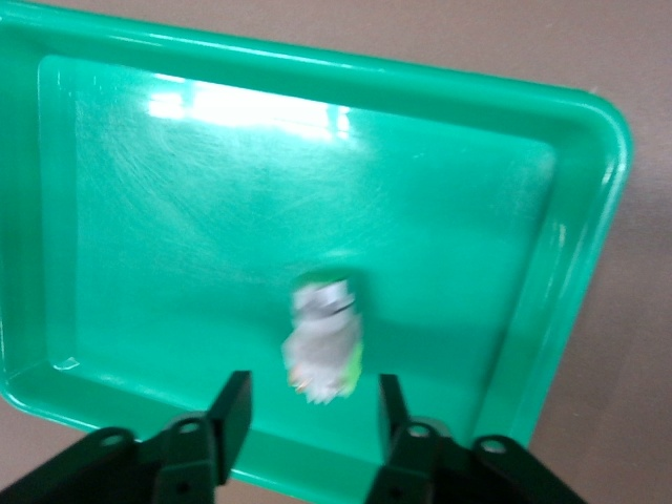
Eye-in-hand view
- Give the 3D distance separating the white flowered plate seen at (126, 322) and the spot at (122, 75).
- I can't see the white flowered plate here.
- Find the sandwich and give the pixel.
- No sandwich in view, so I can't say.
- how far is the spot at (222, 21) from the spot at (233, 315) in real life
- 0.166 meters
